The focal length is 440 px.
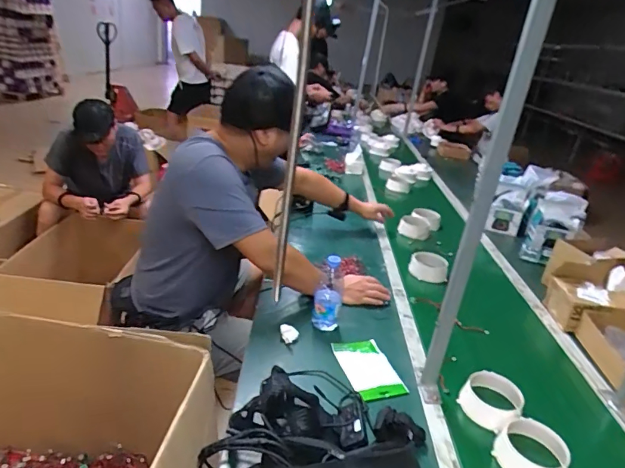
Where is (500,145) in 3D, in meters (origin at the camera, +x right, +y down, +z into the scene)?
(0.329, -0.155, 0.768)

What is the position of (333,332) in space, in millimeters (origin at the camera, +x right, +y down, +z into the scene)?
(53, 245, 1089)

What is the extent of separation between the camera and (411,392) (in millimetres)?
941

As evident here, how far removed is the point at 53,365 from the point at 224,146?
2.047ft

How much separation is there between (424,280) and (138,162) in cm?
156.8

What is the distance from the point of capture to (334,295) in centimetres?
112.2

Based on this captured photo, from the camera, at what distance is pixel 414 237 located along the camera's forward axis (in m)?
1.662

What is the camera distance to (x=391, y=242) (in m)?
1.639

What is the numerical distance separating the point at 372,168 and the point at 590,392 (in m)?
1.613

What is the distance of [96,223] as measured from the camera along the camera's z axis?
1.889 metres

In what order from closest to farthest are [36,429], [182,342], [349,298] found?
[182,342] < [36,429] < [349,298]

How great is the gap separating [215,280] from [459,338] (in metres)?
0.668

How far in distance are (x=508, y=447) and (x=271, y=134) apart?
0.847 m

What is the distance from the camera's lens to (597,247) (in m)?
1.425

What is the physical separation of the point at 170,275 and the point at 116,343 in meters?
0.389

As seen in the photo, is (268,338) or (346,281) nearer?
(268,338)

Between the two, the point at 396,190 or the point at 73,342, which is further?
the point at 396,190

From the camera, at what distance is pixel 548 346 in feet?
3.882

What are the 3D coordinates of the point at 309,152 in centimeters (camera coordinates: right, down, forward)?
(-1.6, -47.2, 254.3)

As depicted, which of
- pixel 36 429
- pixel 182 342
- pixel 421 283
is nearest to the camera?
pixel 182 342

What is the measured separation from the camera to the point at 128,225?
6.208 ft

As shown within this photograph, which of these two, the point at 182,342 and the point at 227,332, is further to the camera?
the point at 227,332

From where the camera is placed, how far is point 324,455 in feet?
2.125
